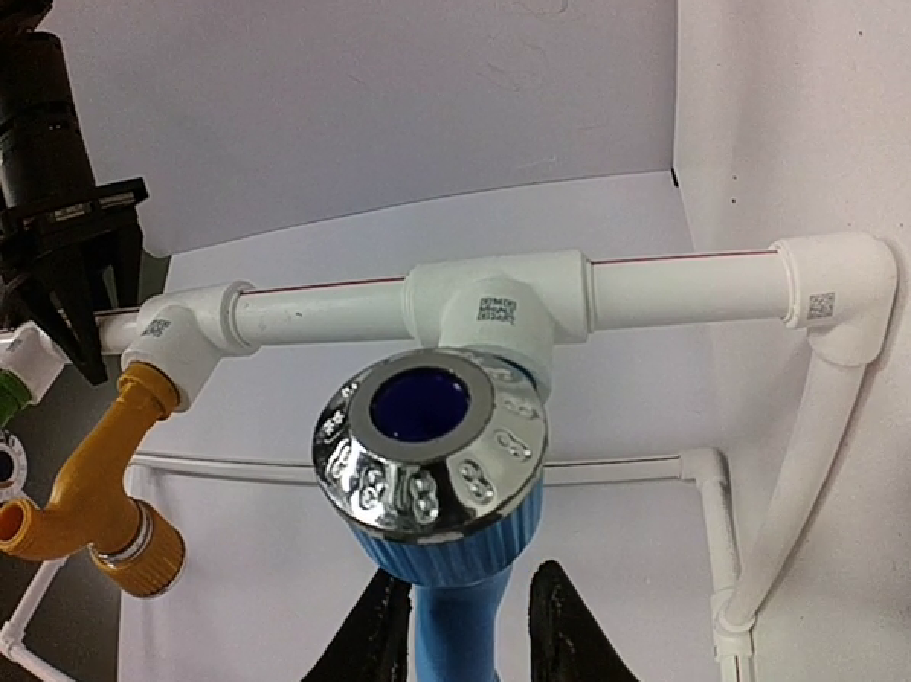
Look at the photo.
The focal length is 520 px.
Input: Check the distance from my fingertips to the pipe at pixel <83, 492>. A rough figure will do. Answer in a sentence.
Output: I'd put it at 7 in.
